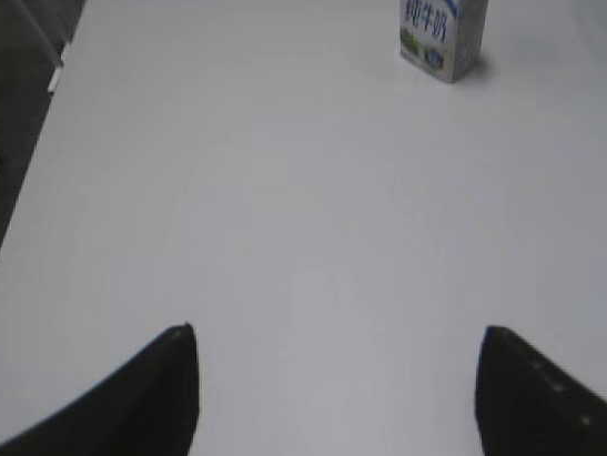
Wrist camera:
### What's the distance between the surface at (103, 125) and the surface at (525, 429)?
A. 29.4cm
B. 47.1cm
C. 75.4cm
B

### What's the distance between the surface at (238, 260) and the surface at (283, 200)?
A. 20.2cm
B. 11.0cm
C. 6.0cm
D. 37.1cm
C

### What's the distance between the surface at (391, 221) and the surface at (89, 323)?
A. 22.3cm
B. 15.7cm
A

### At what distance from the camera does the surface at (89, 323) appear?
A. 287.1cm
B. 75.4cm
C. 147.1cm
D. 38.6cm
D

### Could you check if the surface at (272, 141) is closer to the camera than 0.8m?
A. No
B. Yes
B

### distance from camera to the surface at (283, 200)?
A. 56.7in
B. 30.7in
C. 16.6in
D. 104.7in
C

